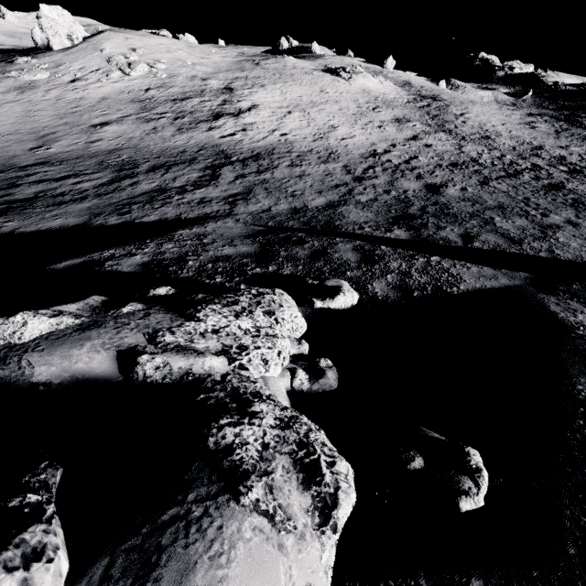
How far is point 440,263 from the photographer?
598cm

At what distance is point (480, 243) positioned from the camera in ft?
23.2

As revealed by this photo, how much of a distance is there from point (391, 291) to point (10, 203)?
39.8 ft

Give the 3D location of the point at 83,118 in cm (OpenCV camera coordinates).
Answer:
(-1308, -1090, 1831)

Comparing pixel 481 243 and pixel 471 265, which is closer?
pixel 471 265

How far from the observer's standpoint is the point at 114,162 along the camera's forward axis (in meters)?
13.5

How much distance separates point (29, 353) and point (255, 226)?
21.0ft

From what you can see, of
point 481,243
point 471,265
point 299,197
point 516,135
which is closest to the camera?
point 471,265

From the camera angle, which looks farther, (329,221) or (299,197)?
(299,197)

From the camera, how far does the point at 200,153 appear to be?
1507 cm

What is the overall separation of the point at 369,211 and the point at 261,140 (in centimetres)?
1143

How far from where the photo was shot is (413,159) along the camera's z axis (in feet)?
53.3

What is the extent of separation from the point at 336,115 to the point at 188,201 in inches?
772

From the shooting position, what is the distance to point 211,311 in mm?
2746

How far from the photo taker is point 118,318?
8.01 feet

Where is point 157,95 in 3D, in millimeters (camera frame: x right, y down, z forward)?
(-10537, -15394, 22859)

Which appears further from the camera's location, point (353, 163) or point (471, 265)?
point (353, 163)

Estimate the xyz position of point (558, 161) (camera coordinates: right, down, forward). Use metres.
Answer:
(17.19, -8.49, 18.94)

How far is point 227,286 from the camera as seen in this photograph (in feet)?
14.8

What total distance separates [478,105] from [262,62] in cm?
2651

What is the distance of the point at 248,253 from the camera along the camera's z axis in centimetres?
597

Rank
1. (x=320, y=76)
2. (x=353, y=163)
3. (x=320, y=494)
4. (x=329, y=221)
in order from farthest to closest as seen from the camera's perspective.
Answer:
(x=320, y=76)
(x=353, y=163)
(x=329, y=221)
(x=320, y=494)

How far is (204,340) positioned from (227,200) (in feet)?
28.7
